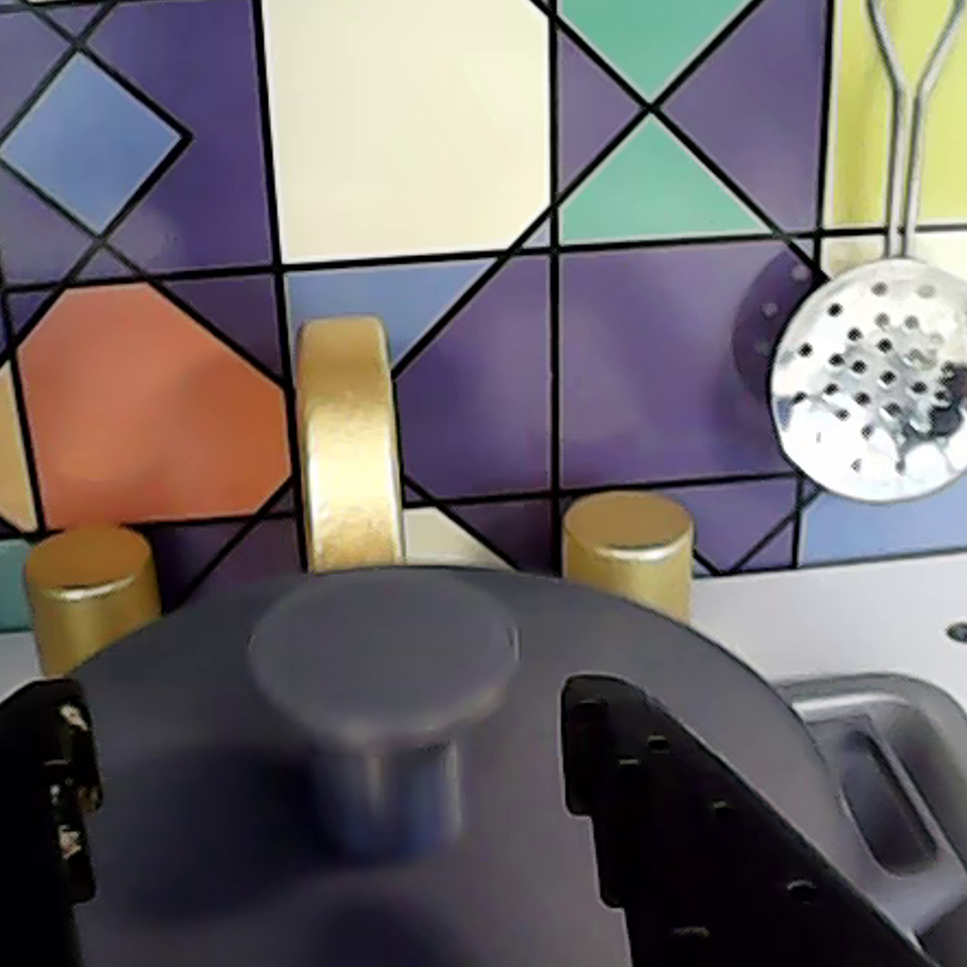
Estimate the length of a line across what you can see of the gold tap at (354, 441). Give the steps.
Physical size: about 1.8 cm
Edge pixels: (297, 446), (395, 439)
Size in the image = sqrt((395 - 297)^2 + (446 - 439)^2) = 98 px
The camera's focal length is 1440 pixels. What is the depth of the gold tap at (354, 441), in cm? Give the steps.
Depth = focal length * physical size / size in the image = 1440 * 1.8 / 98 = 26.4 cm
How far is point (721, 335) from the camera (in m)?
0.320
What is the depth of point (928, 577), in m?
0.353
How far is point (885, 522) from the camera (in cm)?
35.2
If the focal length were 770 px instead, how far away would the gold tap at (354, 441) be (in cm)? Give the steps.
Depth = focal length * physical size / size in the image = 770 * 1.8 / 98 = 14.1 cm
